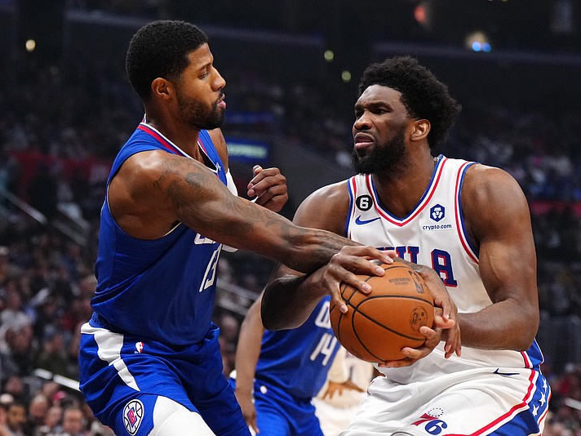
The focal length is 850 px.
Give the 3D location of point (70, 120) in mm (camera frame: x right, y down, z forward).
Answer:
(-4419, -1960, 17044)

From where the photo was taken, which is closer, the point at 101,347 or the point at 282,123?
the point at 101,347

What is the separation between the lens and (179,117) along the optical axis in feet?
10.8

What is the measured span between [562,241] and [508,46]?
9.40m

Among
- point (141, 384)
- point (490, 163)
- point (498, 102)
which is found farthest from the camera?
point (498, 102)

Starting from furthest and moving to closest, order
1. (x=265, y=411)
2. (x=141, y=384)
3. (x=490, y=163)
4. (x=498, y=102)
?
(x=498, y=102) > (x=490, y=163) > (x=265, y=411) > (x=141, y=384)

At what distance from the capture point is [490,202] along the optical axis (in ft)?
10.5

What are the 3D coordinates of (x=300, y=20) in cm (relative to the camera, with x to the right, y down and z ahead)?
(28, -535, 2300)

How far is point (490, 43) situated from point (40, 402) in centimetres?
1701

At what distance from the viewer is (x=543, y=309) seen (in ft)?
46.9

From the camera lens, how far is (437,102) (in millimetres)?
3623

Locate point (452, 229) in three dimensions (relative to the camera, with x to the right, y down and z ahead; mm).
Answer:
(625, 42, 3268)

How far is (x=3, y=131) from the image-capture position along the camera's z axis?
50.2 feet

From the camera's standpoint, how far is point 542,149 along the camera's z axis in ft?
67.0

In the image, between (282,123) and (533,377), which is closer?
(533,377)

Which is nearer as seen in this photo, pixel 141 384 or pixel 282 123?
pixel 141 384

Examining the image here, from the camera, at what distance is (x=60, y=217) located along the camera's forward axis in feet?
45.2

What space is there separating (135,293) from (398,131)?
1233mm

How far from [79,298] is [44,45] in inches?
382

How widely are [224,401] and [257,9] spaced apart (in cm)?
2085

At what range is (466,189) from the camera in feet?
10.9

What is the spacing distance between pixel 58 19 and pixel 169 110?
53.3 feet

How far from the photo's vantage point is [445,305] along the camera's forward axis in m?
2.71
